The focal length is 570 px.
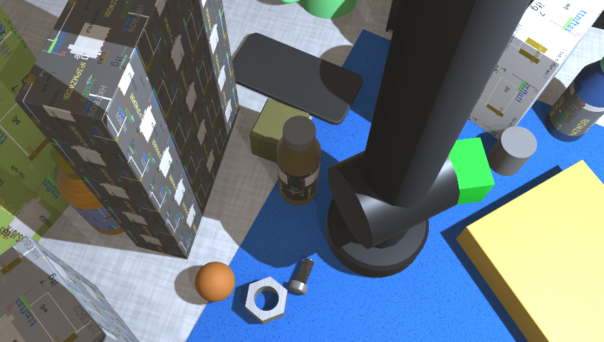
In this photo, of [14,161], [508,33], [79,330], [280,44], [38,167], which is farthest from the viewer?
[280,44]

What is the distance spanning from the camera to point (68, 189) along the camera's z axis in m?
0.528

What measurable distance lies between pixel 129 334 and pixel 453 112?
376 mm

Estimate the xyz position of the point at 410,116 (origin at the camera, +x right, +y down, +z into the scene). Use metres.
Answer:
(0.066, -0.033, 0.349)

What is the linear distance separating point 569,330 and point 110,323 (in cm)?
41.6

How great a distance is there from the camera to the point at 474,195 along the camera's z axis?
61.5cm

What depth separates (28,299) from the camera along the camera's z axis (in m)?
0.418

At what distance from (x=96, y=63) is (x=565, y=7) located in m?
0.439

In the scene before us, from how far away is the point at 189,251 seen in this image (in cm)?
60.5

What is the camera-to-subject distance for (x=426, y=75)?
1.015 feet

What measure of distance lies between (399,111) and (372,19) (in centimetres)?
42.1

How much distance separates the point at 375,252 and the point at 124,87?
31.6 cm

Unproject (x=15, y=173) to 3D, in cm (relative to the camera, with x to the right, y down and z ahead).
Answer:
(-26.0, 0.2, 52.2)

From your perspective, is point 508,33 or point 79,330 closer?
point 508,33

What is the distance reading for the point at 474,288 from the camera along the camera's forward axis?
0.597 metres

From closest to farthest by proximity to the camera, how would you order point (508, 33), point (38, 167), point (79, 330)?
1. point (508, 33)
2. point (79, 330)
3. point (38, 167)

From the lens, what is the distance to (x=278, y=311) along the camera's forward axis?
22.19 inches

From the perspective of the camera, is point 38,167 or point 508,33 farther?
point 38,167

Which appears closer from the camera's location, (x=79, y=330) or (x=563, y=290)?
(x=79, y=330)

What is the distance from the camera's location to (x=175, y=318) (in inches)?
22.87

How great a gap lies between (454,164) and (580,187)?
134 mm

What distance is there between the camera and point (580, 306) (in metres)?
0.549

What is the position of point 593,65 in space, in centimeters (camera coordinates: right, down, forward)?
(29.8, -10.8, 58.7)
